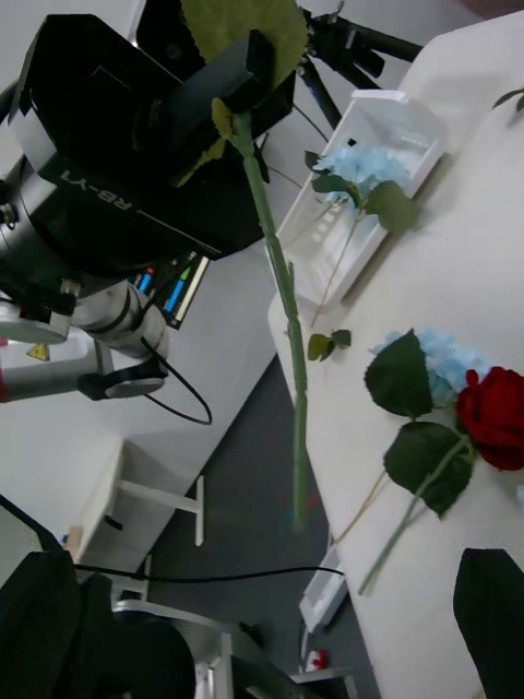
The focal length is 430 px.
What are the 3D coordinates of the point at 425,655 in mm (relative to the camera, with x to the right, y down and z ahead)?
(158, 286, 398)

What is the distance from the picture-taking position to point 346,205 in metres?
0.94

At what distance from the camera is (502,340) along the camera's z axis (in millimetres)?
456

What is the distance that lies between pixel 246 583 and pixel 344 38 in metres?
2.34

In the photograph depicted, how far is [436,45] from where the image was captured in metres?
0.87

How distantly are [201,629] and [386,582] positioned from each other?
24.4 centimetres

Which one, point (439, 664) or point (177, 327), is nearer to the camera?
point (439, 664)

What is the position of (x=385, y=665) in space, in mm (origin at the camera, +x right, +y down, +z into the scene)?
(131, 320, 431)

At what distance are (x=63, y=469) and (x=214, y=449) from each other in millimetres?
1145

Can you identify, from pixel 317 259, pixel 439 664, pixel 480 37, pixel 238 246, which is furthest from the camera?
pixel 317 259

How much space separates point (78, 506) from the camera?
3.44 metres

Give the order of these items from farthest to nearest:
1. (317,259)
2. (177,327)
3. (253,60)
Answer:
(177,327)
(317,259)
(253,60)

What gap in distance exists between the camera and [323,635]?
1.58 m

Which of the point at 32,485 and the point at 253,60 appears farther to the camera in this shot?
the point at 32,485

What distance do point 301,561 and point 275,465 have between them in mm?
625

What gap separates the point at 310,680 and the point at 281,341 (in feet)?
2.11

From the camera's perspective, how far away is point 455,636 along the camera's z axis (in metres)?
0.38

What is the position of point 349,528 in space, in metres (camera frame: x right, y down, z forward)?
(0.122, 0.232, 0.559)

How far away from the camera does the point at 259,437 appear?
9.120 feet

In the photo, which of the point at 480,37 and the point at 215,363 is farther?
the point at 215,363

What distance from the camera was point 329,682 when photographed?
66.3 centimetres

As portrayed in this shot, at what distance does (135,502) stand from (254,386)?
58.01 inches

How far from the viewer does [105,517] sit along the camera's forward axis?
2809 millimetres
